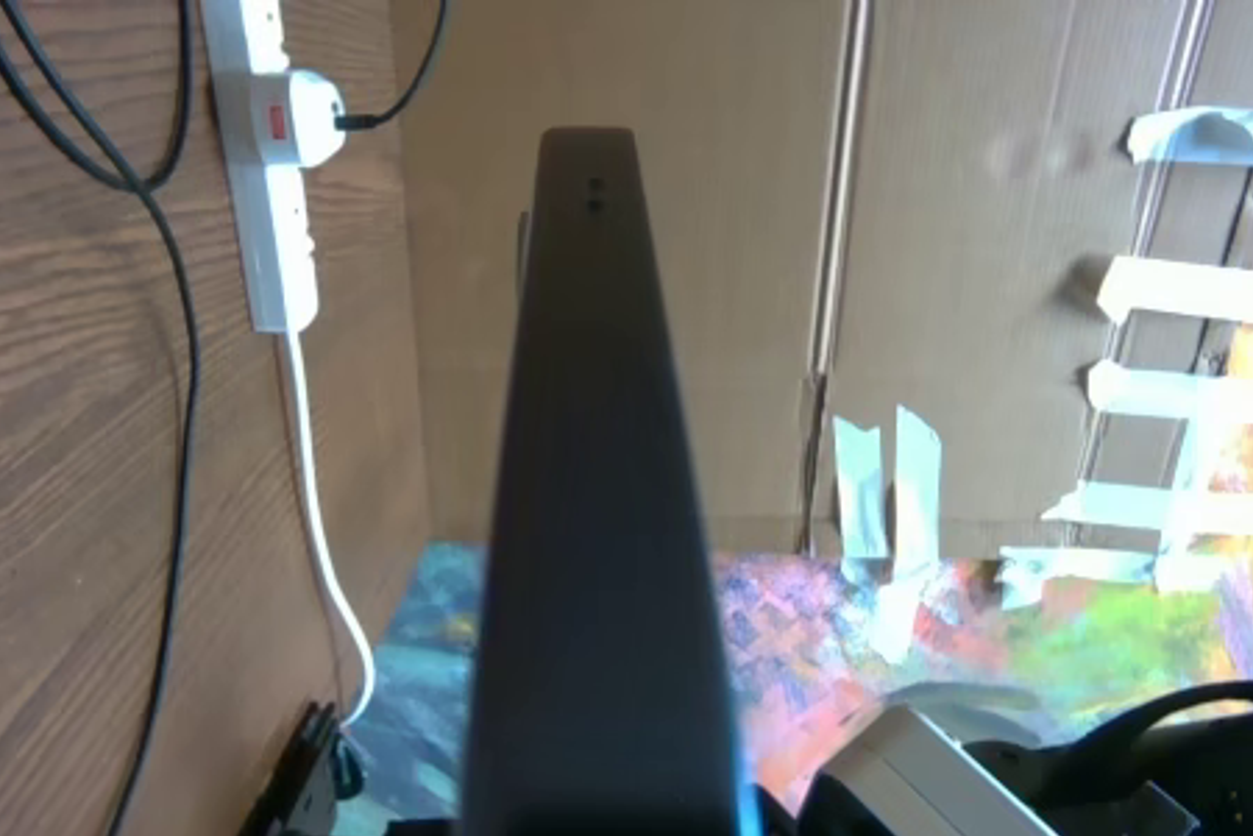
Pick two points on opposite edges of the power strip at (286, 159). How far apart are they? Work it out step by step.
True span ~ 6.4 cm
Edges: (226, 170), (336, 151)
Apparent span = sqrt((336 - 226)**2 + (170 - 151)**2) = 112 px
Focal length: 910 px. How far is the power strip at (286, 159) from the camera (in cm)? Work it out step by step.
Distance from the camera = focal length * true span / apparent span = 910 * 6.4 / 112 = 52.0 cm
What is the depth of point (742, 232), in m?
0.907
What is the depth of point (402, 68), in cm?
86.1
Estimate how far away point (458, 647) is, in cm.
113.8
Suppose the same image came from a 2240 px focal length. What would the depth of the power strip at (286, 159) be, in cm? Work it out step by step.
Distance from the camera = focal length * true span / apparent span = 2240 * 6.4 / 112 = 128.0 cm
